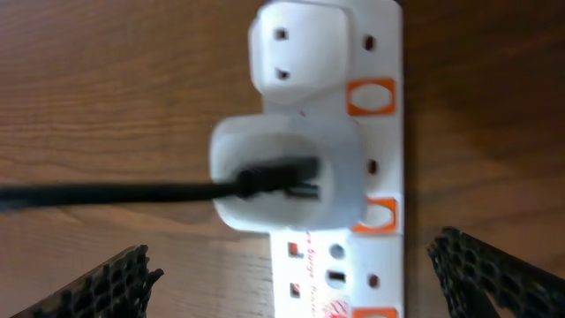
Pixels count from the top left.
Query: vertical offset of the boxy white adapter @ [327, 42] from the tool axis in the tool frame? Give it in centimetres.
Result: 6.5 centimetres up
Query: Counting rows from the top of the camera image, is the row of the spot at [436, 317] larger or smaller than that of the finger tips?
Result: larger
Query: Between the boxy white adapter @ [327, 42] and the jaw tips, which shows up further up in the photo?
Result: the boxy white adapter @ [327, 42]
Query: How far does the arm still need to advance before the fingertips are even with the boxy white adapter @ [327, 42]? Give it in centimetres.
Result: 6.4 centimetres
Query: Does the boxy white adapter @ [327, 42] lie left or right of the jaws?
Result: right
